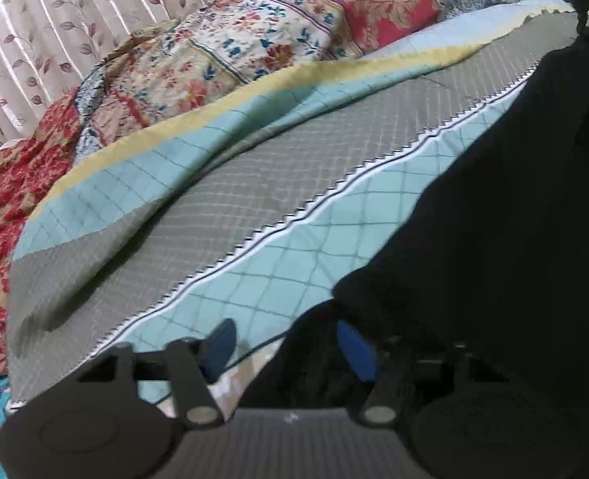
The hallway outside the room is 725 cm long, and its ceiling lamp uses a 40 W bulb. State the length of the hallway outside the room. 725 cm
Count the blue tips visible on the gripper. Two
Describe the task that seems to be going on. A piece of black cloth is being handled on a bed, perhaps to fold it or move it.
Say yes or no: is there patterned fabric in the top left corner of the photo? Yes, there is
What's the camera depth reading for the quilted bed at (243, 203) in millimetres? 249 mm.
